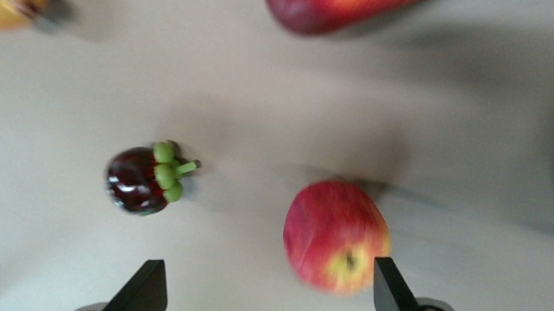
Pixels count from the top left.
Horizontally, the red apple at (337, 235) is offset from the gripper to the right.
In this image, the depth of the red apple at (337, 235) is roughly 22 cm.
